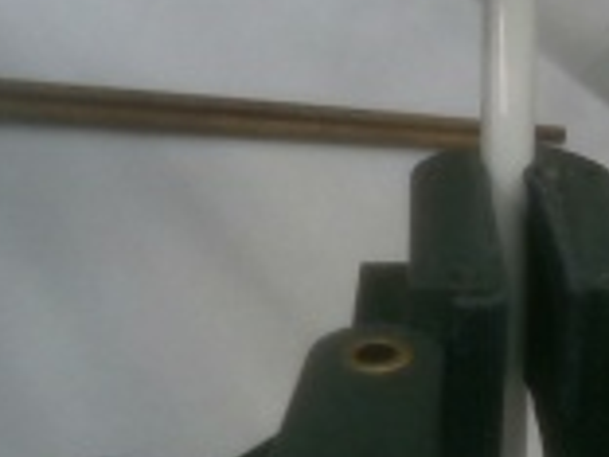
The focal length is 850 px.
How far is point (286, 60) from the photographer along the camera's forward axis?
28.9cm

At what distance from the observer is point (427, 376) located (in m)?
0.06

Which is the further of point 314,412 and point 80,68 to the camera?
point 80,68

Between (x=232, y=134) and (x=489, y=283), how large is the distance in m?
0.21

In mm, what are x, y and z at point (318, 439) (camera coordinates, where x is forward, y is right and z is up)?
(59, 1, -14)

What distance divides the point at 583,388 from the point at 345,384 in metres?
0.02

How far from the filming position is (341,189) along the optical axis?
259 millimetres

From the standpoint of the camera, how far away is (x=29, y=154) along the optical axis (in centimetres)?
28.6

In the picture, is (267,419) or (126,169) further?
(126,169)

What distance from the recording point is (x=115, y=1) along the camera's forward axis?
0.32 metres

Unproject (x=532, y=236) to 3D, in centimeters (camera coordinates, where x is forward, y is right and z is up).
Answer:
(8.2, 2.2, -0.1)

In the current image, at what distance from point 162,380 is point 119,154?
0.08 m

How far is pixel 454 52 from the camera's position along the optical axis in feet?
0.91

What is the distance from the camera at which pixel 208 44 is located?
0.977 feet

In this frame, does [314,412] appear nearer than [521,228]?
Yes

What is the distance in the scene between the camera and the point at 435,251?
0.08m

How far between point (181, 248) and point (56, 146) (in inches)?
2.39

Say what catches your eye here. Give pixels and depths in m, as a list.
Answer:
- white chopstick [509, 41]: 0.078 m
